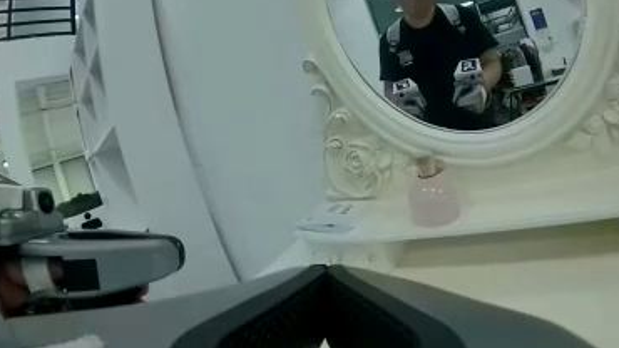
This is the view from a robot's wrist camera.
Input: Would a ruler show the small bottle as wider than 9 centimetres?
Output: No
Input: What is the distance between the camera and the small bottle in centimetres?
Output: 34.9
